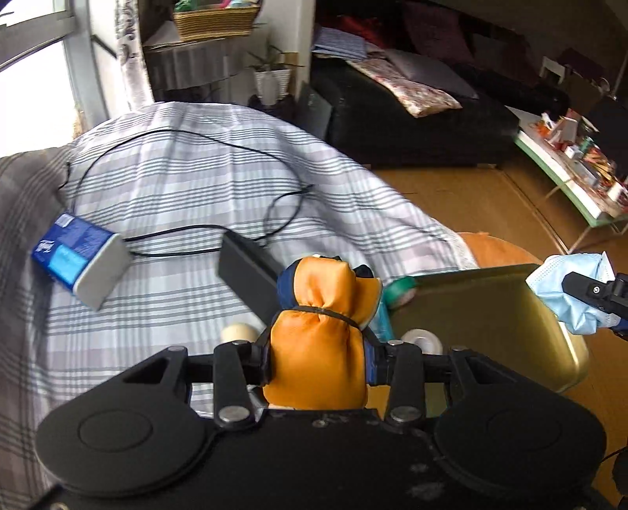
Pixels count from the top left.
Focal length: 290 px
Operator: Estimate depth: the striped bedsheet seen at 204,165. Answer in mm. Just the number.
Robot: 472
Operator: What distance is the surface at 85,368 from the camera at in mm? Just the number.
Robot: 242
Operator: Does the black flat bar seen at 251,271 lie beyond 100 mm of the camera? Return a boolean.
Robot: true
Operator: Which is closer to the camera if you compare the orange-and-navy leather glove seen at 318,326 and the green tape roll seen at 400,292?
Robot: orange-and-navy leather glove
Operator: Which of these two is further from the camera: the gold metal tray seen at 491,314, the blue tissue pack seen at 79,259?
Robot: gold metal tray
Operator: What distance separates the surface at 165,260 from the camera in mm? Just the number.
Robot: 346
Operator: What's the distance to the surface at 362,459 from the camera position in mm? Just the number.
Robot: 48
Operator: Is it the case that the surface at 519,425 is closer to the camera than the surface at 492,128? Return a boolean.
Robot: true
